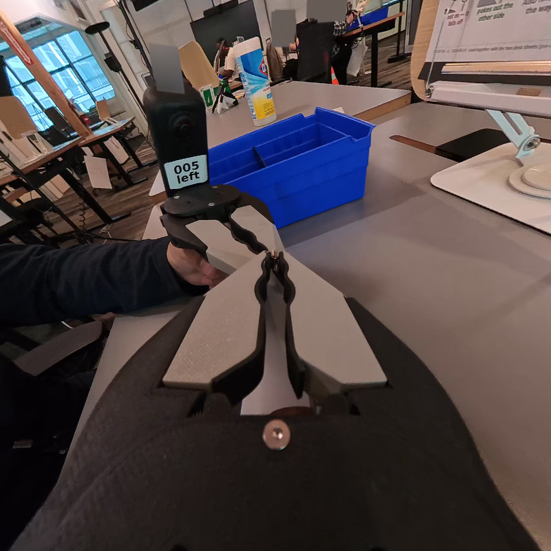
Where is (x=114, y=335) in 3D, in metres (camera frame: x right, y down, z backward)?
(-0.216, 0.081, -0.311)

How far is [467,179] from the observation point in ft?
1.075

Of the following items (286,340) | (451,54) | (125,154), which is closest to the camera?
(286,340)

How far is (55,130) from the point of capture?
12.445ft

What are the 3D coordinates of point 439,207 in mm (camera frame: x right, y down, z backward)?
(218, -91, -308)

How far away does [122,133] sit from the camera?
379.3 centimetres

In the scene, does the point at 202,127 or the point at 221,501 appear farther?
the point at 202,127

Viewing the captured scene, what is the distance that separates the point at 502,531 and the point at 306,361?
0.151 ft

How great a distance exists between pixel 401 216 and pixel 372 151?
0.247 metres

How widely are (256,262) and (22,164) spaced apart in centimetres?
280.3

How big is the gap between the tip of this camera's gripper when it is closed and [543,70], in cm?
26.1

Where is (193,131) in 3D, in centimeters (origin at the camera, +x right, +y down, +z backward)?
(-6.8, -12.1, -19.3)

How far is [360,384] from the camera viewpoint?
0.064 meters

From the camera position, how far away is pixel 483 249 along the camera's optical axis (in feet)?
0.804

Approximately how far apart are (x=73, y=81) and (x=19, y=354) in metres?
6.301

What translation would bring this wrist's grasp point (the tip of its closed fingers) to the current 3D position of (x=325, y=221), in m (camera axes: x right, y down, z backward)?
(0.078, -0.070, -0.207)

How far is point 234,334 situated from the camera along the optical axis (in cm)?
7.8

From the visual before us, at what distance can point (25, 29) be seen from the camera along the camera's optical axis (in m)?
4.107

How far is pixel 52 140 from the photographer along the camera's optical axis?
3763 mm

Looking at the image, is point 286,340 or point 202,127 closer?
point 286,340

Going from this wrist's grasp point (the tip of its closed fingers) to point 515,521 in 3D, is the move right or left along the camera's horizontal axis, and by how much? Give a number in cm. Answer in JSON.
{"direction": "right", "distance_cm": 4.4}

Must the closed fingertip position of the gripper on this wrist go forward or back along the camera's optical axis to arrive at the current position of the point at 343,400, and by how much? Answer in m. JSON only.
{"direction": "back", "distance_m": 0.093}

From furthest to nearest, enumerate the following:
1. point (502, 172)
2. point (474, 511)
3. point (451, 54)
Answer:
point (502, 172) > point (451, 54) > point (474, 511)

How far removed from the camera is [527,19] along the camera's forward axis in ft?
0.616

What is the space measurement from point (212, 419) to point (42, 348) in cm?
71.1

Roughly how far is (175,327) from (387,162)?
49.0 cm

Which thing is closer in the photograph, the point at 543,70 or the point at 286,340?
the point at 286,340
